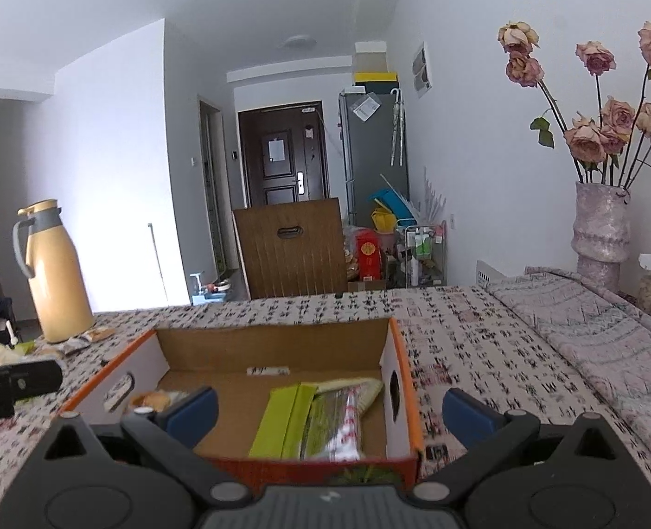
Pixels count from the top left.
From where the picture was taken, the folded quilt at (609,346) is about 14 in away.
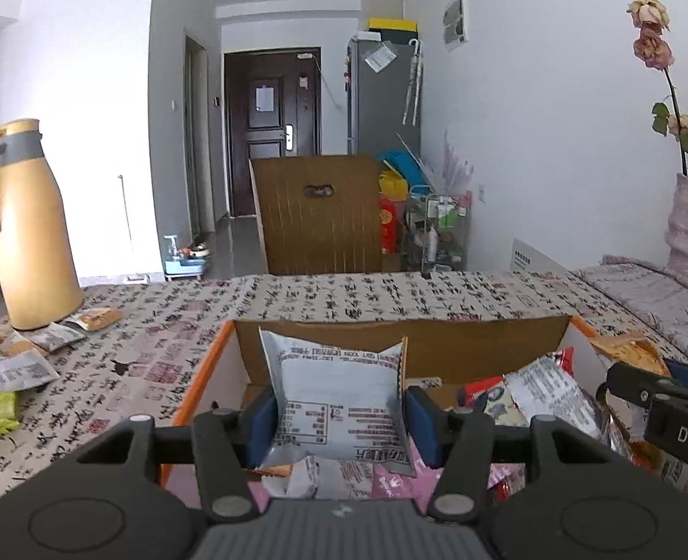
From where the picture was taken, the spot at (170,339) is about 16 in away.
